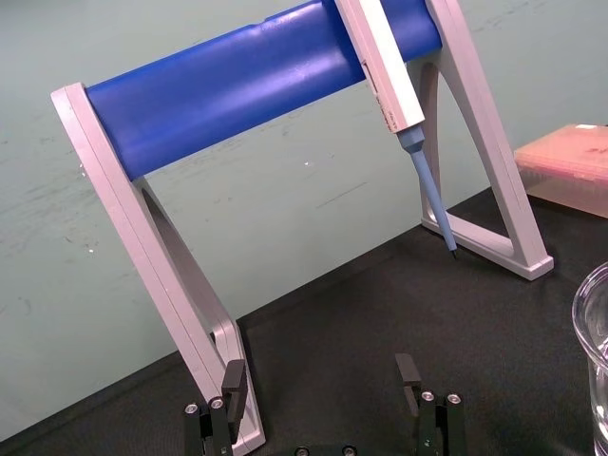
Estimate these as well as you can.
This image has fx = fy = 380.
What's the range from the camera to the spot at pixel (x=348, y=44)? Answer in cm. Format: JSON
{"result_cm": 27}
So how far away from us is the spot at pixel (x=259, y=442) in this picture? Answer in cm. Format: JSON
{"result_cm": 27}
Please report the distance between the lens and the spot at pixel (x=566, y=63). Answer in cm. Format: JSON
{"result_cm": 74}
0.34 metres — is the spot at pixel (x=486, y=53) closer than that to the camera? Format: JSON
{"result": false}
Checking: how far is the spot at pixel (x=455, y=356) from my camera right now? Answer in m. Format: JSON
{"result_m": 0.28}
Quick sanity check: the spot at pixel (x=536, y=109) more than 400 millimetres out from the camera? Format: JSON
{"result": true}
